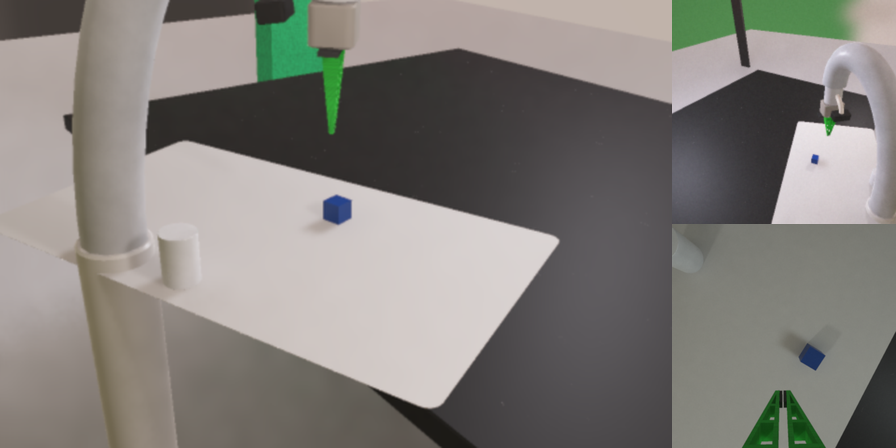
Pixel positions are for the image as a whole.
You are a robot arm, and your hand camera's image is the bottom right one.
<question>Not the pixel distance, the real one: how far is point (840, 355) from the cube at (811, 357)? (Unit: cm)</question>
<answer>Around 5.9 centimeters</answer>
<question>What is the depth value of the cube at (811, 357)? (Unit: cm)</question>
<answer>Around 24.0 centimeters</answer>
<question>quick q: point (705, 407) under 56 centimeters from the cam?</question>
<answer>Yes</answer>
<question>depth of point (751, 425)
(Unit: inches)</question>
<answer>Around 11.1 inches</answer>
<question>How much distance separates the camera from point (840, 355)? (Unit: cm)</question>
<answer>Around 26.8 centimeters</answer>
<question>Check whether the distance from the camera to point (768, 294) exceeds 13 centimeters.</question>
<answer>Yes</answer>
